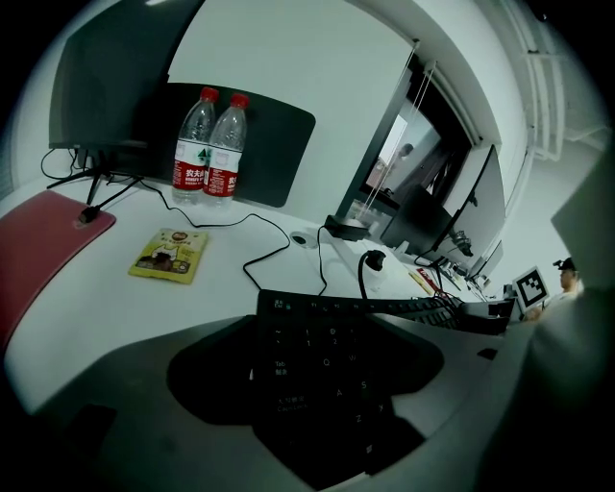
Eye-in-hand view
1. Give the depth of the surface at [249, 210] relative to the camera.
31.8 cm
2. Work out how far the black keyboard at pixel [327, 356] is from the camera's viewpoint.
8.5 cm
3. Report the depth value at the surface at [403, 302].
14.2 cm
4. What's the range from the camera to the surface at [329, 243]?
33.7 cm
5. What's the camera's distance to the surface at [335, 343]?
9.4 cm
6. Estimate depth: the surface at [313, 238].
32.6 cm
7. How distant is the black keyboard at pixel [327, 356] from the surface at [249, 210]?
32.0 cm
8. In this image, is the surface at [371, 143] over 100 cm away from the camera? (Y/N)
N
